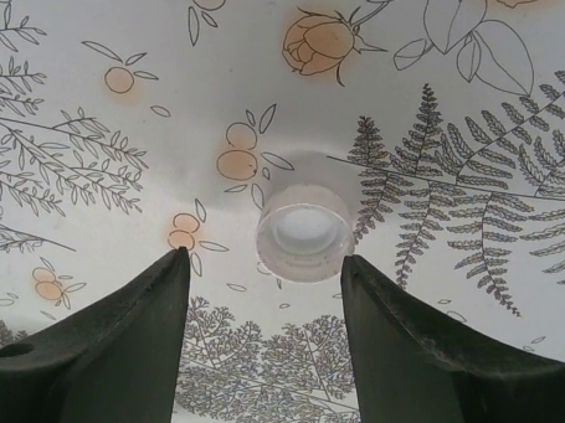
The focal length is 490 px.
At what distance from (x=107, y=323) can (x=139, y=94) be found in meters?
0.078

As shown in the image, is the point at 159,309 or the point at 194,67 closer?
the point at 159,309

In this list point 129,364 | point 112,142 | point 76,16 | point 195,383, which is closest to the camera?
point 129,364

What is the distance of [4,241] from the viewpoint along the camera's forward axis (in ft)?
0.575

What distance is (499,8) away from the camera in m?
0.124

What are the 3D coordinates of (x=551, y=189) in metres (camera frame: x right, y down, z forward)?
(0.083, -0.007, 0.152)

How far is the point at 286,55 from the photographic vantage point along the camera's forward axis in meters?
0.134

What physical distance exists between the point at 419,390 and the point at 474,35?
9.7cm

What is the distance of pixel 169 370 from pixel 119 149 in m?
0.071

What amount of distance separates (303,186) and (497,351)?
0.089m

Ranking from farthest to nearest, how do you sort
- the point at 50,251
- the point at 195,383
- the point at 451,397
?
1. the point at 195,383
2. the point at 50,251
3. the point at 451,397

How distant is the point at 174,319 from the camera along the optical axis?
0.125 m

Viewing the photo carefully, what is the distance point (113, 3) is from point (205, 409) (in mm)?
175

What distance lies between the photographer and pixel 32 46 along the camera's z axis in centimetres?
13.6

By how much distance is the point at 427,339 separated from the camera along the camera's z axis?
0.082m

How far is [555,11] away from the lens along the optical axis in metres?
0.124

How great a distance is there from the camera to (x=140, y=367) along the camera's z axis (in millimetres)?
93

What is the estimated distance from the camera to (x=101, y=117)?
5.78 inches

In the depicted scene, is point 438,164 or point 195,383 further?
point 195,383

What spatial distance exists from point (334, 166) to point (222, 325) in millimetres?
82

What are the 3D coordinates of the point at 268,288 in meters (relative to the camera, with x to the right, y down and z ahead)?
(-0.005, 0.028, 0.180)

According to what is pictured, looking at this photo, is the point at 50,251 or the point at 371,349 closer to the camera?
the point at 371,349

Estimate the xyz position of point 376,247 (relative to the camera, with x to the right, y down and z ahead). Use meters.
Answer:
(0.032, 0.012, 0.168)
